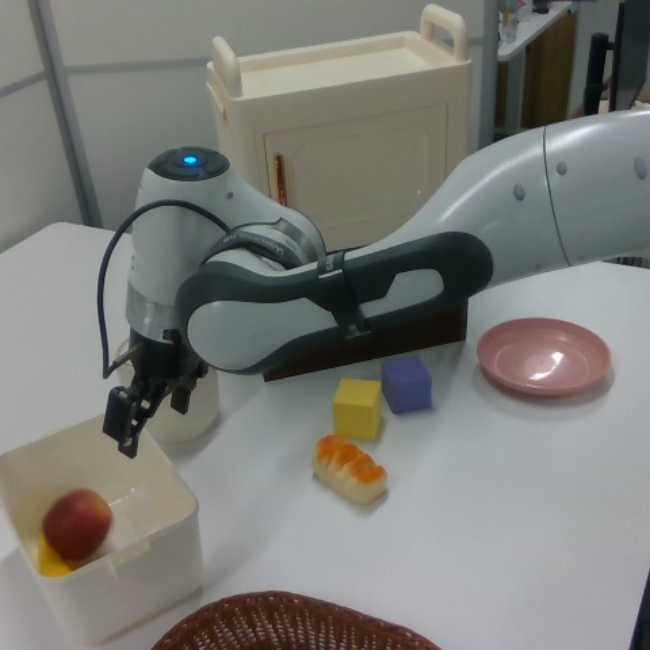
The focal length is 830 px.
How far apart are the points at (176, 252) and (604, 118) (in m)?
0.362
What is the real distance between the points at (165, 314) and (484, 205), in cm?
31.7
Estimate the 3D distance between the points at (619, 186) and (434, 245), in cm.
13.3
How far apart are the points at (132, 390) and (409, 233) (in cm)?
35.9
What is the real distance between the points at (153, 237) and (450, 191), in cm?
26.2
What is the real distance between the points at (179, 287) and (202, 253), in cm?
4.3
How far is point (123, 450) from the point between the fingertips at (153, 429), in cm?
5.8
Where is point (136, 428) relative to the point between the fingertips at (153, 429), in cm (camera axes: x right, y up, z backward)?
-0.6, 1.1, 7.2
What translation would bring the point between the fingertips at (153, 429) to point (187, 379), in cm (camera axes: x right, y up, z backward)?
4.2, 5.9, 3.2
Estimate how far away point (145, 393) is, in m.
0.843
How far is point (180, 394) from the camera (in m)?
0.948
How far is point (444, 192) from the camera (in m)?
0.624
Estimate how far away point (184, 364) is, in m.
0.830
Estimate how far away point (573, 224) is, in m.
0.592
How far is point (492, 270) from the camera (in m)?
0.612
